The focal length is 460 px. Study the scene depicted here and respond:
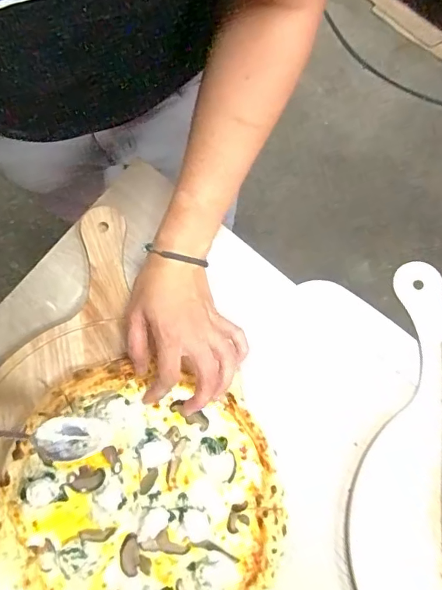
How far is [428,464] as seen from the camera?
466 mm

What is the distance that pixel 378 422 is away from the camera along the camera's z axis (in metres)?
0.484

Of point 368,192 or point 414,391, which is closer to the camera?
point 414,391

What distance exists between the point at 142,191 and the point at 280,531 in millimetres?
364

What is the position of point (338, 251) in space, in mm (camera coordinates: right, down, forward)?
(334, -127, 1344)

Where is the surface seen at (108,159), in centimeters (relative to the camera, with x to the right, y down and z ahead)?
(-14.2, -17.1, 56.8)

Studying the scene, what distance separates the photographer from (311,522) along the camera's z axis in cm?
46.6

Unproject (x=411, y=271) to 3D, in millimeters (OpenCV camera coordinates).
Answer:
(199, -25, 498)

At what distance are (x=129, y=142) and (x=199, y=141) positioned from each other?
0.203 m

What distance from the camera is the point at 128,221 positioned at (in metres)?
0.489

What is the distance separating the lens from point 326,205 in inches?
53.56

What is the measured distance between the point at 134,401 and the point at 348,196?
1.109m

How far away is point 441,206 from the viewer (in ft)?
4.623

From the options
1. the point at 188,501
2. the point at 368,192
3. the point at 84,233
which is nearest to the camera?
the point at 188,501

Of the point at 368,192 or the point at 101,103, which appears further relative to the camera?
the point at 368,192

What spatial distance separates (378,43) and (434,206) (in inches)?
21.76

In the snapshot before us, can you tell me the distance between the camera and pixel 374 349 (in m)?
0.497

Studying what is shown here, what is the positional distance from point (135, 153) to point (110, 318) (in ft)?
0.755

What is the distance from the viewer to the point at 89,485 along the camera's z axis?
431 millimetres

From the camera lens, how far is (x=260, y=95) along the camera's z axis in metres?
0.348

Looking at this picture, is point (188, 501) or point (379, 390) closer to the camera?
point (188, 501)

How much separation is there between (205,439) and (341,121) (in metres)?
1.228

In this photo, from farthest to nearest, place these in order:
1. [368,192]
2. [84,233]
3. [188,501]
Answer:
[368,192], [84,233], [188,501]
